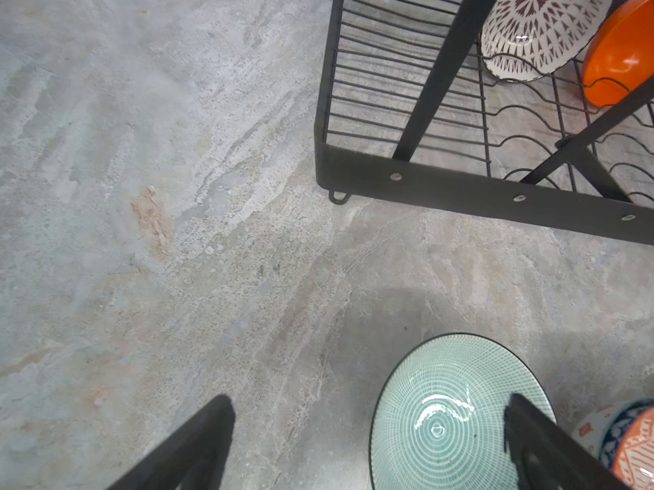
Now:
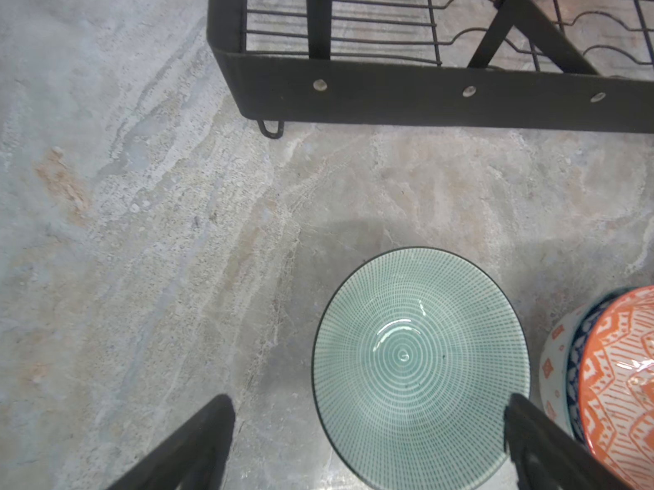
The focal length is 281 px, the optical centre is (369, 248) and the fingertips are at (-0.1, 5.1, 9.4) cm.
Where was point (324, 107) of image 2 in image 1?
[394, 191]
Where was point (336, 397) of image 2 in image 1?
[379, 463]
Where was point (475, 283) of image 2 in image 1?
[516, 374]
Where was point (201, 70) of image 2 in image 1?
[282, 135]
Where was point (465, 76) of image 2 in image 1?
[519, 188]
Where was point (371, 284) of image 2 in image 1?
[421, 359]
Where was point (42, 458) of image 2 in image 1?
[89, 483]
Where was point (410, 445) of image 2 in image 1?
out of view
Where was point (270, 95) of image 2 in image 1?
[349, 176]
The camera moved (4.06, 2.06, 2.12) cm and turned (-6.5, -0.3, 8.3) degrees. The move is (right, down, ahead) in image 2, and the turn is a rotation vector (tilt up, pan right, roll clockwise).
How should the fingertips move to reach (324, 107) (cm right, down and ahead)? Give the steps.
Same point in image 1: (394, 191)
Lens distortion: small
With the camera's turn undone = (394, 191) rotated by (6.5, 0.3, -8.3) degrees = (385, 154)
Shift in x = 385 - 324 = 61 px
Pixels from centre = 385 - 369 = 16 px
Depth = (focal length * move right - pixels from centre * move ahead) / shift = (281 * 4.06 - 16 * 2.12) / 61 = (1140.86 - 33.92) / 61 = 1106.94 / 61 = 18.1 cm
Right of the camera: about -2.9 cm
Down from the camera: about -8.6 cm
From the fingertips = (right, down, depth) - fingertips = (-2.9, -8.6, 18.1) - (-0.1, 5.1, 9.4) = (-2.8, -13.7, 8.7) cm
Between the fingers? no
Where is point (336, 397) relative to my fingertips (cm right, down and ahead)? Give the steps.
Same point in image 1: (379, 463)
Lens distortion: small
With the camera's turn undone = (379, 463) rotated by (6.5, 0.3, -8.3) degrees = (406, 413)
Shift in x = 406 - 336 = 70 px
Pixels from centre = 406 - 369 = 37 px
Depth = (focal length * move right - pixels from centre * move ahead) / shift = (281 * 4.06 - 37 * 2.12) / 70 = (1140.86 - 78.44) / 70 = 1062.42 / 70 = 15.2 cm
Right of the camera: about -1.8 cm
Down from the camera: about 7.5 cm
From the fingertips = (right, down, depth) - fingertips = (-1.8, 7.5, 15.2) - (-0.1, 5.1, 9.4) = (-1.7, 2.4, 5.8) cm
Between the fingers? no
